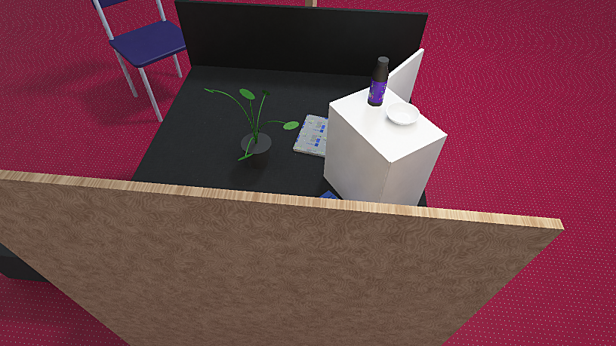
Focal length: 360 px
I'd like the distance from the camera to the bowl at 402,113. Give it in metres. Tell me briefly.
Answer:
Maybe 1.07 m.
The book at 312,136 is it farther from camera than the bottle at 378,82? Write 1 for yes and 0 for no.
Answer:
1
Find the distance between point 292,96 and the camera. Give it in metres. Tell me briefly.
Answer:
Depth: 1.68 m.
